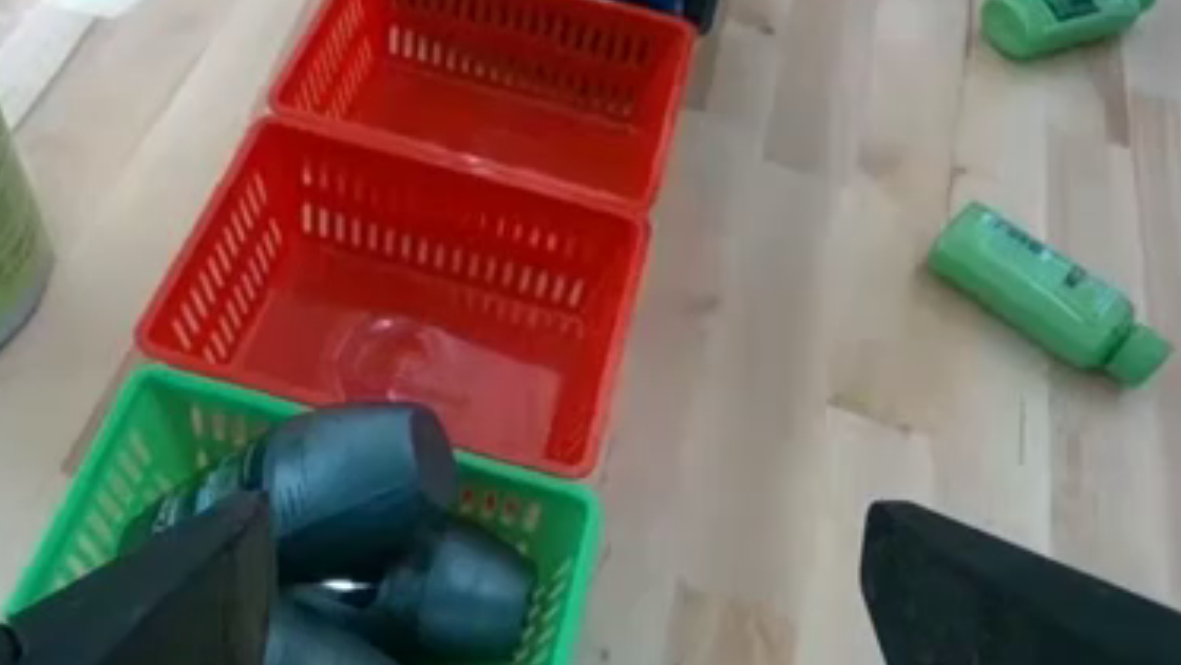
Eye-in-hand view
Operator: Could a parallel gripper set to 2 centimetres close around the green bottle located at <1030, 286>?
Robot: nope
Operator: how long the green bottle located at <1030, 286> is? In cm, please. Round it. Just the number.
Robot: 10
Operator: I'm trying to tell which is farther from the camera, the green bottle located at <1030, 286> or the green basket.
Robot: green bottle
Operator: Distance, the green basket located at <188, 416> to the green bottle located at <1030, 286>? In cm, please. Round it. Just the number.
Robot: 33
